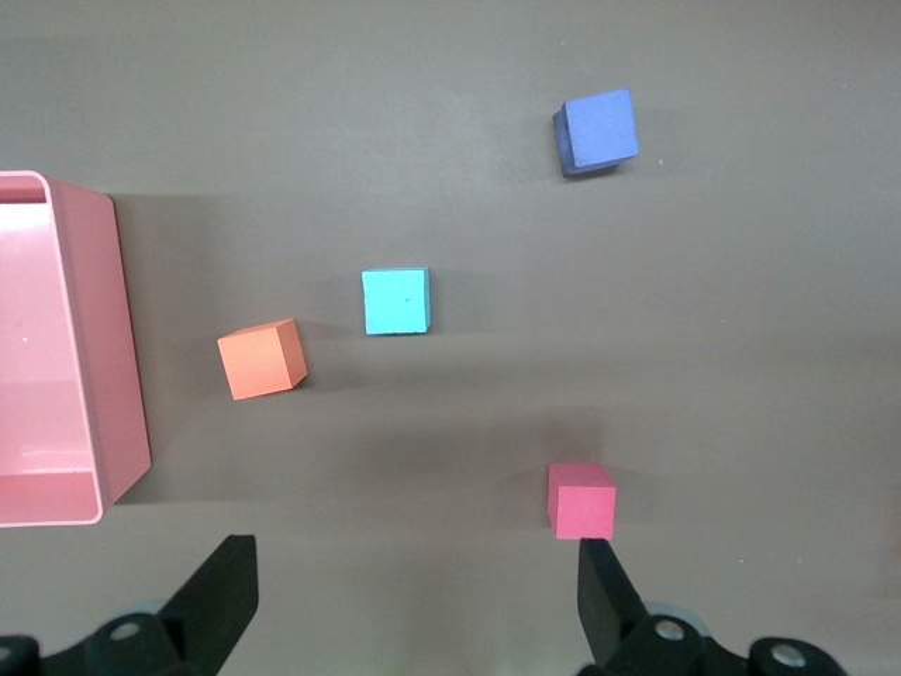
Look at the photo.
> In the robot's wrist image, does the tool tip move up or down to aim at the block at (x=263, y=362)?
up
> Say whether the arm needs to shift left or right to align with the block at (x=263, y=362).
left
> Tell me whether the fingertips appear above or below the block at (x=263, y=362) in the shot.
below
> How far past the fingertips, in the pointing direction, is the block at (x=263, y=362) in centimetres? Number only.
36.3
